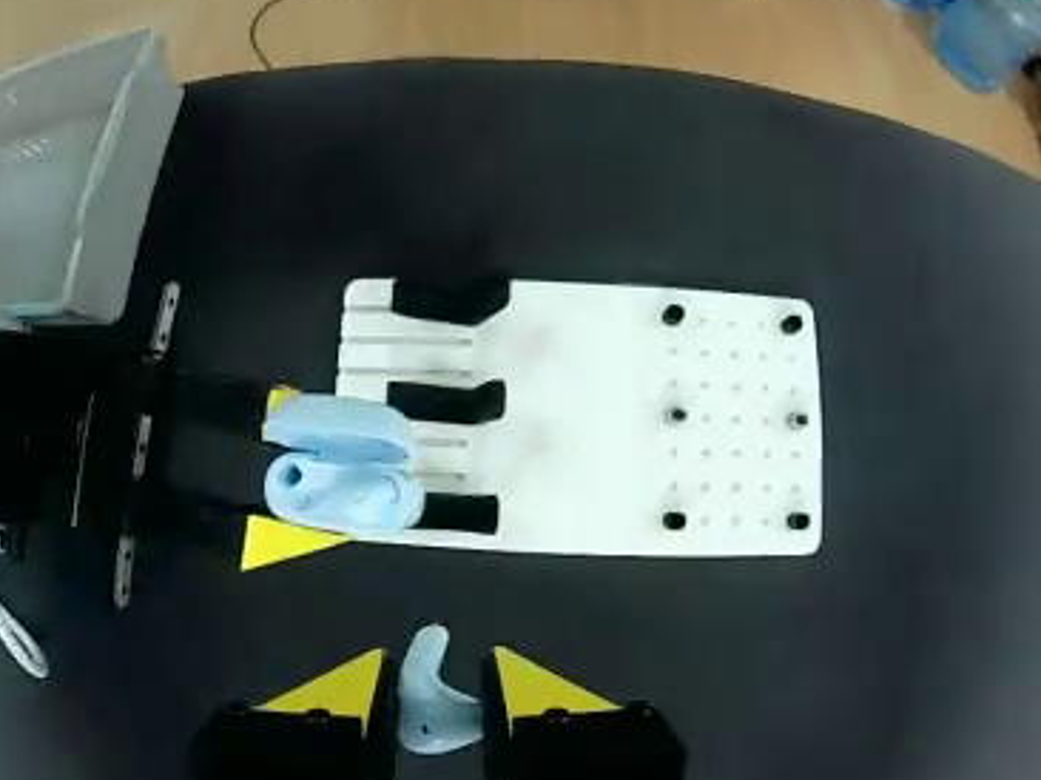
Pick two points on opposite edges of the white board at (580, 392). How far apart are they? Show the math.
Actual size ~ 15.7 cm
Opposite edges: (576, 554), (583, 286)
Apparent size = sqrt((583 - 576)**2 + (554 - 286)**2) = 268 px
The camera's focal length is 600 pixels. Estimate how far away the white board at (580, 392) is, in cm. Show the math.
Distance = focal length * actual size / apparent size = 600 * 15.7 / 268 = 35.1 cm
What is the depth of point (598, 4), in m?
1.213
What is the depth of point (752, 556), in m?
0.325
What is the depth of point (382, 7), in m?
1.277
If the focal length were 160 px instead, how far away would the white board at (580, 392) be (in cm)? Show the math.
Distance = focal length * actual size / apparent size = 160 * 15.7 / 268 = 9.4 cm
